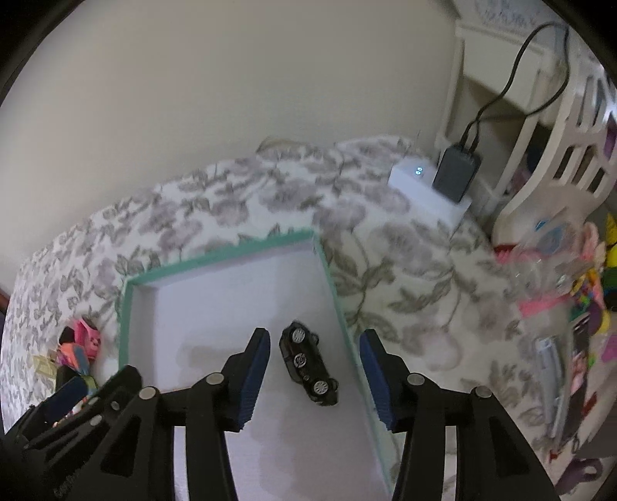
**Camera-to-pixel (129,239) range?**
11.7 inches

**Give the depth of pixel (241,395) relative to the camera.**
2.7 inches

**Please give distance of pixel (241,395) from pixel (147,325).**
9.0 inches

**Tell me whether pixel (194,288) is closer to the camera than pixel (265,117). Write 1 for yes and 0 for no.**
1

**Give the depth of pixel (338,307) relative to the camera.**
7.7 inches

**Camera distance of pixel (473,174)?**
8.2 inches

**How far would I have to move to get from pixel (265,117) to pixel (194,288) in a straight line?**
12.4 inches

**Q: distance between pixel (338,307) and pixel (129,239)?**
13.5 inches

